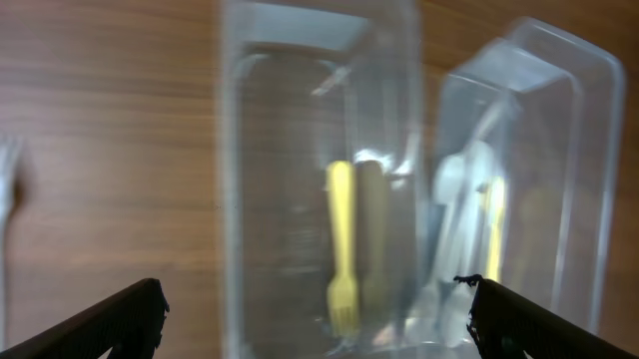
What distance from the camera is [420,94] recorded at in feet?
1.118

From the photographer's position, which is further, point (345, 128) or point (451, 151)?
point (451, 151)

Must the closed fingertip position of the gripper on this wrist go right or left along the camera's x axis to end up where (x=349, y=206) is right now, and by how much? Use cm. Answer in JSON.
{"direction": "right", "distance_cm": 3.0}

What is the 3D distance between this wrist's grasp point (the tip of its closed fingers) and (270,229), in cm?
20.0

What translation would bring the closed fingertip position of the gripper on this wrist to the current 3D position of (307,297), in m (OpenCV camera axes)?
(-0.011, 0.074, 0.203)

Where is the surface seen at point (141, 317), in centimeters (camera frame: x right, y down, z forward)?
(-4.7, 3.6, 8.4)

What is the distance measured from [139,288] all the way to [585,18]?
0.573 m

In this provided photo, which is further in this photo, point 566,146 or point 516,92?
point 566,146

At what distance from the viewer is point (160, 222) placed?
26.3cm

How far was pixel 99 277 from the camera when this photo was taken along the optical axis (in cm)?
24.9

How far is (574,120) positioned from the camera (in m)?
0.411

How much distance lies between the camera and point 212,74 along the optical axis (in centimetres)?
27.8

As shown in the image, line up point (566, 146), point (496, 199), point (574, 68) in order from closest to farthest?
point (574, 68) < point (496, 199) < point (566, 146)

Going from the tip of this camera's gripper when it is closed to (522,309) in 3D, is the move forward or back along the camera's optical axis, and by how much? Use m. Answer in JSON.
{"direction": "back", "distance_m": 0.022}

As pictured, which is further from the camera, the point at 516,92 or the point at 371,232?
the point at 516,92

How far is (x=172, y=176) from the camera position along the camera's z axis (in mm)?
267

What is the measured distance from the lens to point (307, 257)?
299 mm

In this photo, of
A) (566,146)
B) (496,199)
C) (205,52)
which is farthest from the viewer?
(566,146)

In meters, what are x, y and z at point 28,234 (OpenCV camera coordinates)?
(-0.214, 0.040, 0.236)

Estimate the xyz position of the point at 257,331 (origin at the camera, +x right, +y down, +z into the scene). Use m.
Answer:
(-0.055, 0.133, 0.284)

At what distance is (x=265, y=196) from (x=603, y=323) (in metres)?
0.469

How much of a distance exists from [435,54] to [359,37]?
0.089 m

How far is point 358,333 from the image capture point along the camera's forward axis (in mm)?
314

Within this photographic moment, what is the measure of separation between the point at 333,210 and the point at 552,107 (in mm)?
315

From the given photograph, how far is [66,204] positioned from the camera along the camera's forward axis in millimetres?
243

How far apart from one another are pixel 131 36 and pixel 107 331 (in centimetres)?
26.3

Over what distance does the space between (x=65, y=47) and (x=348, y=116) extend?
237 millimetres
